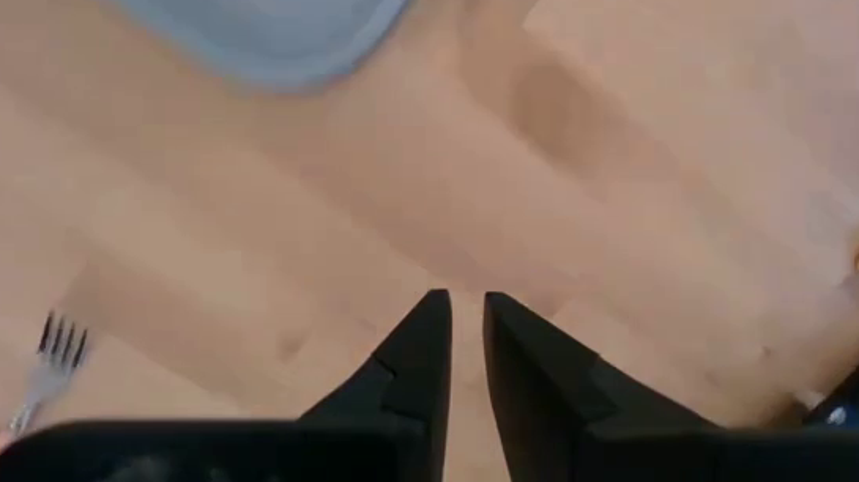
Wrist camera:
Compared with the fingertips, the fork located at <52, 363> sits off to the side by 24 centimetres to the left.
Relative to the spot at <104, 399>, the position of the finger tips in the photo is higher.
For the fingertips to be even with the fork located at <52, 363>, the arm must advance 16 centimetres.
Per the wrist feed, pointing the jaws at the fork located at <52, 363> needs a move down.
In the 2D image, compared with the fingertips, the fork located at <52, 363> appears lower.
